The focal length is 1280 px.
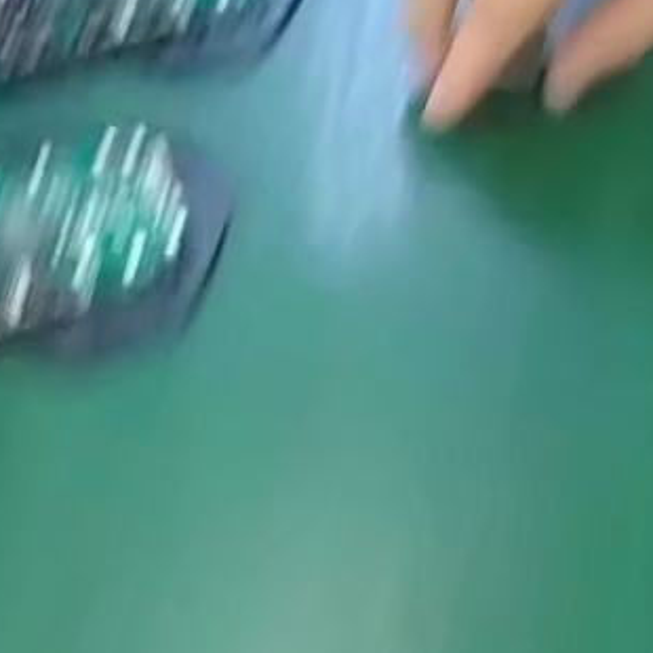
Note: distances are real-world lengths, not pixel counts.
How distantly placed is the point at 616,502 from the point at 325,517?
0.119 metres

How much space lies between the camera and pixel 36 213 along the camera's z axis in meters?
0.355

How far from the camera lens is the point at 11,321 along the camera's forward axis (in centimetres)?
33.9

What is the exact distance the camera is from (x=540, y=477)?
528 mm

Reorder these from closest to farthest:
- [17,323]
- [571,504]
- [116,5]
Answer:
[17,323], [116,5], [571,504]

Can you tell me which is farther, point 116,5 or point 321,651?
point 321,651

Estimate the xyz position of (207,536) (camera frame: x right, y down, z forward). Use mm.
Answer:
(-51, 89, 548)

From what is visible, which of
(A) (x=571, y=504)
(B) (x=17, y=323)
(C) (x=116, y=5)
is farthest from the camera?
(A) (x=571, y=504)

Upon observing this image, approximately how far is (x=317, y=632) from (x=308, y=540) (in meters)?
0.038

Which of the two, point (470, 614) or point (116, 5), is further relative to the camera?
point (470, 614)

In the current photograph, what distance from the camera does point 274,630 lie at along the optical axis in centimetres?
54.6

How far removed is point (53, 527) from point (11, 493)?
0.023 m

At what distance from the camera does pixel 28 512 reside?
54.6 centimetres

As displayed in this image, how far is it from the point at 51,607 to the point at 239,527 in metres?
0.086

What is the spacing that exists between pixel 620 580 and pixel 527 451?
0.064 m

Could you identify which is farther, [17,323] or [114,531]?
[114,531]

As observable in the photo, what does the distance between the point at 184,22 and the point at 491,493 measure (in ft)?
0.798

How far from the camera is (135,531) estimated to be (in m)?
0.548

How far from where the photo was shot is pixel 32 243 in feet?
1.160

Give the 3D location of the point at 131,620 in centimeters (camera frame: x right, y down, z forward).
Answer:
(-8.3, 12.4, 54.7)

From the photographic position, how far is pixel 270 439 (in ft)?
1.773

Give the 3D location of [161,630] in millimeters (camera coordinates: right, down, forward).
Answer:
(-70, 128, 546)

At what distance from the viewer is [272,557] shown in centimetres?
54.7
